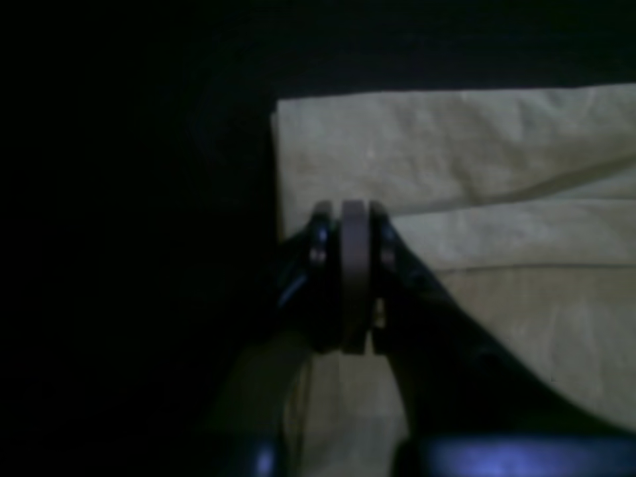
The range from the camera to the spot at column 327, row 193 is 16.2 centimeters.
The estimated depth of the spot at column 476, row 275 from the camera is 15.5 centimeters.
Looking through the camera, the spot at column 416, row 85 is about 15.7 centimeters away.
